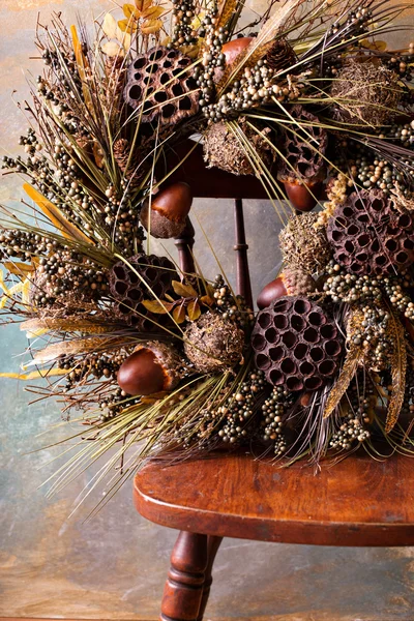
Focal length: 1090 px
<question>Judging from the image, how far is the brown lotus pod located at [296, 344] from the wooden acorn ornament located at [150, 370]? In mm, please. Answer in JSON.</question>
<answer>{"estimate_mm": 165}</answer>
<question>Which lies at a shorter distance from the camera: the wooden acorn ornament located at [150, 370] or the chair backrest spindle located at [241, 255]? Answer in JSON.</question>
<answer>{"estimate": "wooden acorn ornament"}</answer>
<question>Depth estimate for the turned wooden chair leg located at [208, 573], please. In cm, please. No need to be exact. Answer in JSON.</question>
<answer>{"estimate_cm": 137}</answer>
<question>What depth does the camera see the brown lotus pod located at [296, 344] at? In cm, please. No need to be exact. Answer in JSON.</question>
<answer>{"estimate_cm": 122}</answer>
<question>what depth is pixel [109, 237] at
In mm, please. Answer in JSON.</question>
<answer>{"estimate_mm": 1248}</answer>
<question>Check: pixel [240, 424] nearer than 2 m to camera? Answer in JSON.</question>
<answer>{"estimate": true}</answer>
